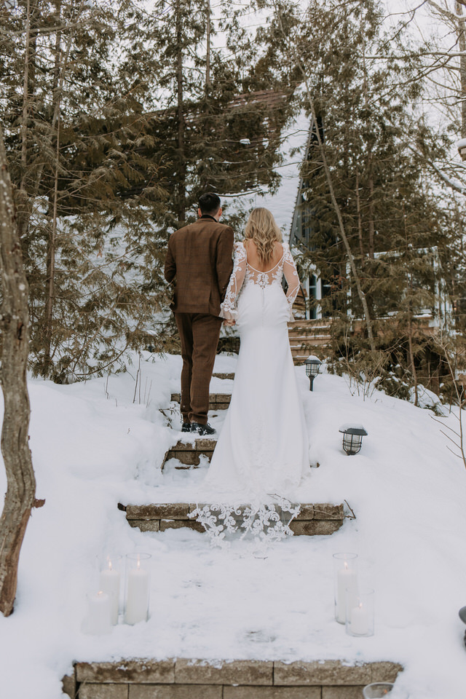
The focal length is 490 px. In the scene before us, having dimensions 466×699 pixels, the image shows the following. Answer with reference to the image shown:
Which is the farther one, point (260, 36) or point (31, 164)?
point (260, 36)

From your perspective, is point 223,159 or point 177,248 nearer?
point 177,248

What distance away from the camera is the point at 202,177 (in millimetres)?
8328

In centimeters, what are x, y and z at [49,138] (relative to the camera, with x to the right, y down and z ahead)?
(-170, -194, 450)

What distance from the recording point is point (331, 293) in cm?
672

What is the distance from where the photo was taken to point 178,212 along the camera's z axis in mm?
8562

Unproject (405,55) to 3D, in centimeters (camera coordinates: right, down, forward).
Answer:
(236, -403, 669)

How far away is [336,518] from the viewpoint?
105 inches

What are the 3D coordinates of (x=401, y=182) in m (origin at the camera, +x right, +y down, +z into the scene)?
(2.33, -2.31, 6.74)

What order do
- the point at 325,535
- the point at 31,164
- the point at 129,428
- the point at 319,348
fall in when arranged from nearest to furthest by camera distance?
the point at 325,535, the point at 129,428, the point at 31,164, the point at 319,348

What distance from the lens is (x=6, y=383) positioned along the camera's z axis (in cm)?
177

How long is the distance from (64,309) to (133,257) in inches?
142

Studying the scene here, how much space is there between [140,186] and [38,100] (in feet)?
19.2

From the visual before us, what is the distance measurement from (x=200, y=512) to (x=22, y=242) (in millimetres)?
3231

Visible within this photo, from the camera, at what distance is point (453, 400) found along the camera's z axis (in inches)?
268

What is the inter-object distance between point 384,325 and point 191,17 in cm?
670

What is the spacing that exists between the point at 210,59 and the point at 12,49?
5602mm

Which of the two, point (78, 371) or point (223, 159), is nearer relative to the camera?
point (78, 371)

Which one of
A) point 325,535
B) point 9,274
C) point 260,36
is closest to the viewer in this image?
point 9,274

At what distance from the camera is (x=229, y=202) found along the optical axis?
880 centimetres

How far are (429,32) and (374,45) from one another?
312cm

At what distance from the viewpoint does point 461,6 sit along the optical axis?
27.2 feet

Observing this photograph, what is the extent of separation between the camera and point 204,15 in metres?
8.82
